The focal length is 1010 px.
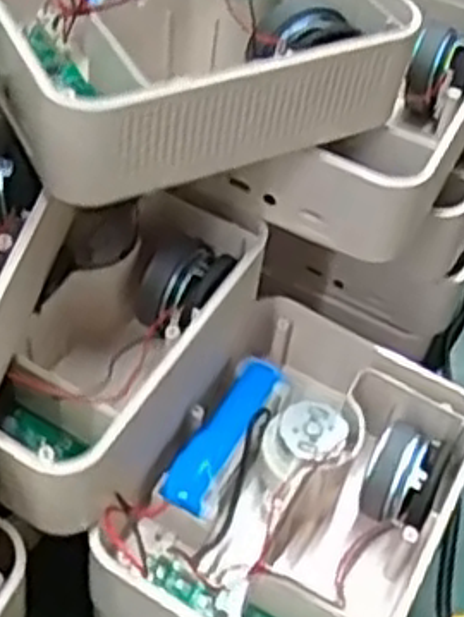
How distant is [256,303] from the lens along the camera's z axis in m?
0.39

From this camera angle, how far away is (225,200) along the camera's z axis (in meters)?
0.36

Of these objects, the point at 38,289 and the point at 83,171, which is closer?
the point at 83,171

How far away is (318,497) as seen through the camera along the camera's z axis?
15.29 inches

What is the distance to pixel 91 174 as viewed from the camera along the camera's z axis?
0.29m

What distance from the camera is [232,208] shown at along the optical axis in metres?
0.37

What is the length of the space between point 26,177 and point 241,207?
8.8cm

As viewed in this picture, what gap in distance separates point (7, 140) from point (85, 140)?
46 mm

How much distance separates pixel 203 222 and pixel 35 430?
9.6 cm

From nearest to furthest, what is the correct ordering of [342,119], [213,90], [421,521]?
[213,90], [342,119], [421,521]

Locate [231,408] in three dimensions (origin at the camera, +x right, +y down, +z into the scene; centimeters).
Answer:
(-0.1, 3.6, 38.4)

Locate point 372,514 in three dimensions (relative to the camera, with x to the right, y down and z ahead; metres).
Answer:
(0.049, 0.072, 0.375)

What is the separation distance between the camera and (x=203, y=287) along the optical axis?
0.35 metres

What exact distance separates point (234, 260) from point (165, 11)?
0.09 metres

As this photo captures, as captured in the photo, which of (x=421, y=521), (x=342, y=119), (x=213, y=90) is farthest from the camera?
(x=421, y=521)

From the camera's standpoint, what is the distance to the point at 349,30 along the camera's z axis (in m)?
0.31

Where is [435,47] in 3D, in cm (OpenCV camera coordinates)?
(8.0, -10.2, 39.0)

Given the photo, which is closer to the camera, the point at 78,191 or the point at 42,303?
the point at 78,191

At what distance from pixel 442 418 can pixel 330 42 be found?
0.493 feet

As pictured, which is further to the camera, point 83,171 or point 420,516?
point 420,516

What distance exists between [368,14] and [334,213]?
0.229 feet

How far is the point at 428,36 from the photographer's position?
38.9 cm

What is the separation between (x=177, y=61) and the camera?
32.9 cm
